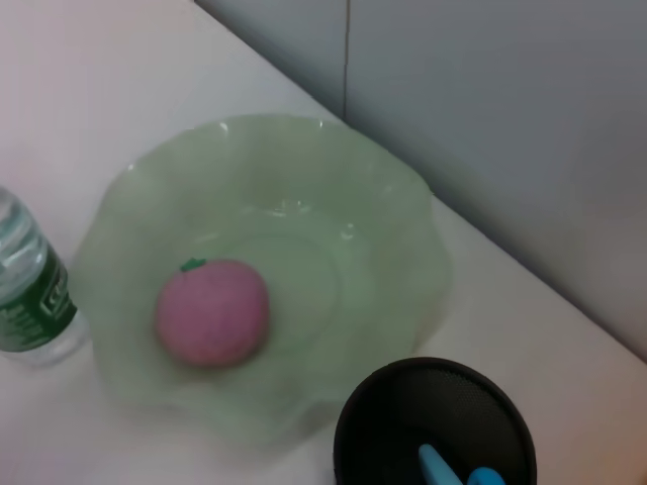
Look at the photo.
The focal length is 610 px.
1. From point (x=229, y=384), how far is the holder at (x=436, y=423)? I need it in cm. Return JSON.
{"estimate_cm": 13.7}
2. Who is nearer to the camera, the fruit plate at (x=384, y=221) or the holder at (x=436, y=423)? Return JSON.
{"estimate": "holder"}
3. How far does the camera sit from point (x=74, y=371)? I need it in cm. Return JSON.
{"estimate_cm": 37.4}
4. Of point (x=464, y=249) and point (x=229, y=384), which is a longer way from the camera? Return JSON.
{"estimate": "point (x=464, y=249)"}
